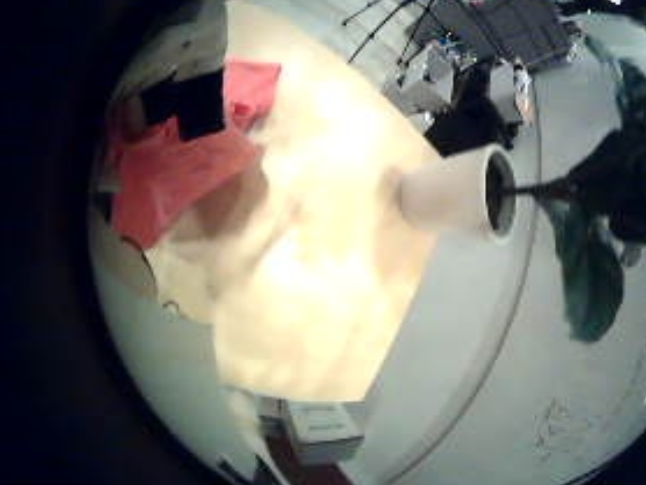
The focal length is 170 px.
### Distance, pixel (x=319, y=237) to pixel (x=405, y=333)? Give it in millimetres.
approx. 854mm

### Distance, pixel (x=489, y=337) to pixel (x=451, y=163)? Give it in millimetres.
approx. 723mm

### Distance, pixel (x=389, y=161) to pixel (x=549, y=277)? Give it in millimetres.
approx. 738mm

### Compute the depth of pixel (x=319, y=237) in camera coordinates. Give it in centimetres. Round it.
approx. 34cm

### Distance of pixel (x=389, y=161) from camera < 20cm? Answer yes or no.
no

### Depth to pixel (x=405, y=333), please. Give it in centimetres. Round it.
approx. 86cm

